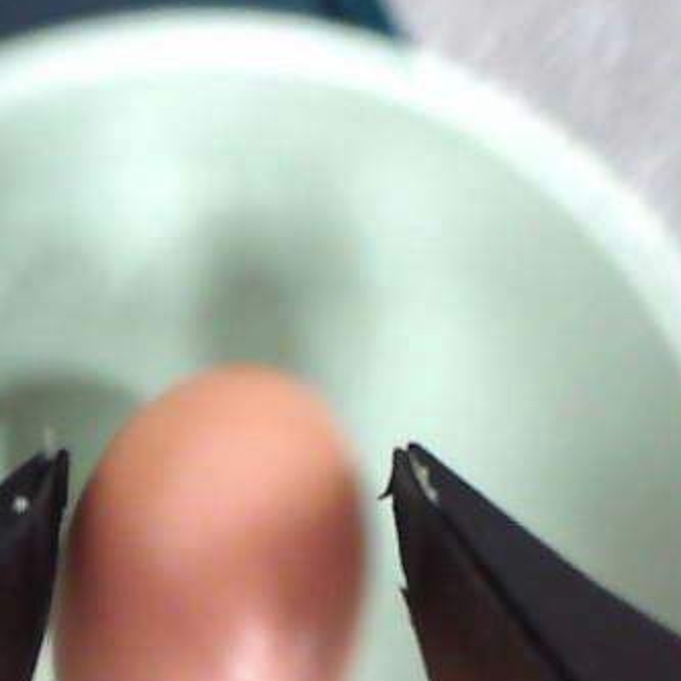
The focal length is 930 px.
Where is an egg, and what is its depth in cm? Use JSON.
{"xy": [205, 616], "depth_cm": 9.3}
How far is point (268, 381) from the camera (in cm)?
11.0
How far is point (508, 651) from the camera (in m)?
0.085
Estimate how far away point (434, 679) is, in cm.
10.8
